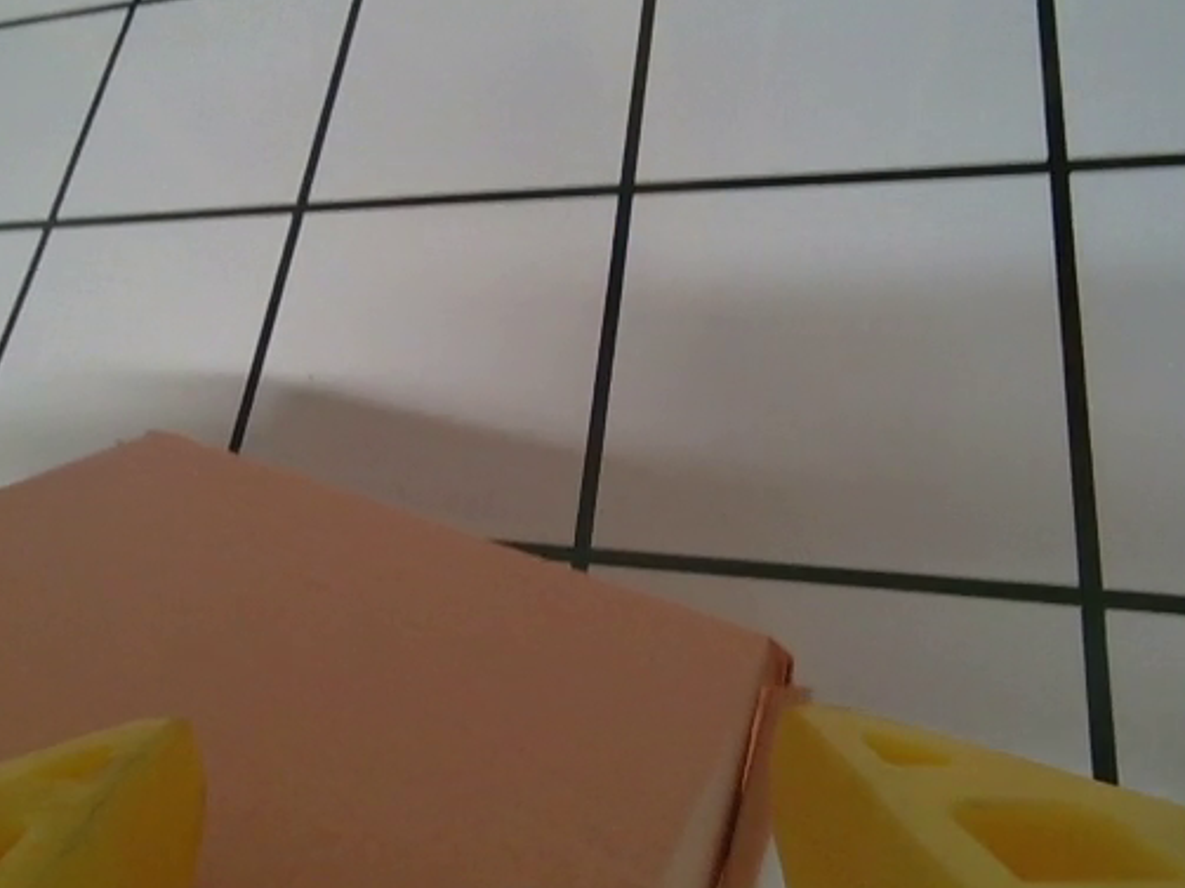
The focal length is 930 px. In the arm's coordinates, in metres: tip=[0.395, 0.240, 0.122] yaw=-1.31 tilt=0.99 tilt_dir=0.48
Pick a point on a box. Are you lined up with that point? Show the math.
Box: pixel (479, 752)
Going straight down, the gripper lands at: (535, 785)
Offset right in the picture ≈ -0.008 m
Offset up in the picture ≈ 0.005 m
Picture right, in the arm's axes = (cos(yaw), sin(yaw)) = (cos(-1.31), sin(-1.31)) = (0.258, -0.966)
Picture up, in the arm's axes = (-sin(yaw), cos(yaw)) = (0.966, 0.258)
Move = offset right × picture right + offset up × picture up = -0.008 × (0.258, -0.966) + 0.005 × (0.966, 0.258) = (0.003, 0.009) m
Target = tip + move = (0.395, 0.240) + (0.003, 0.009) = (0.398, 0.249) m
Length of the move = √(0.003² + 0.009²) = 0.009 m
Lined up (within 0.02 m)? 0.009 < 0.02, so yes
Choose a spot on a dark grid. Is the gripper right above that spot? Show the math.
Dark grid: pixel (1091, 599)
Going straight down, the gripper lands at: (535, 785)
Offset right in the picture ≈ 0.088 m
Offset up in the picture ≈ 0.038 m
Picture right, in the arm's axes = (cos(yaw), sin(yaw)) = (cos(-1.31), sin(-1.31)) = (0.258, -0.966)
Picture up, in the arm's axes = (-sin(yaw), cos(yaw)) = (0.966, 0.258)
Move = offset right × picture right + offset up × picture up = 0.088 × (0.258, -0.966) + 0.038 × (0.966, 0.258) = (0.059, -0.075) m
Target = tip + move = (0.395, 0.240) + (0.059, -0.075) = (0.454, 0.165) m
Length of the move = √(0.059² + (-0.075)²) = 0.095 m
Lined up (within 0.02 m)? 0.095 ≥ 0.02, so no
